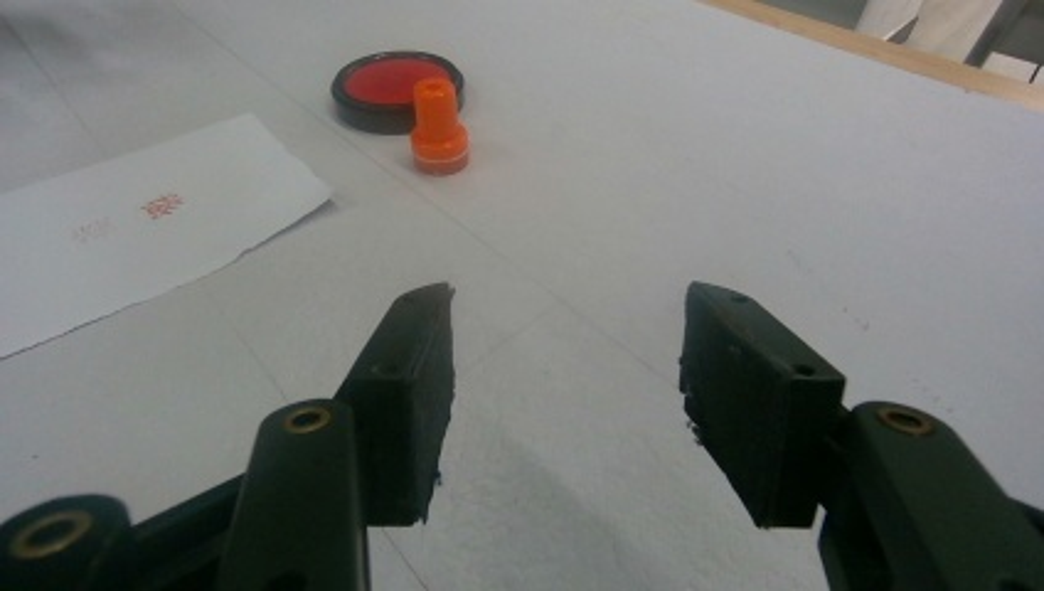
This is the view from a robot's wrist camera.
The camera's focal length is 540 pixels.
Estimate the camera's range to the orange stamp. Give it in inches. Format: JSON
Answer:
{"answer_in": 9}
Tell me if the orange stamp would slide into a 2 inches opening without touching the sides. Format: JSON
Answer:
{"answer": true}
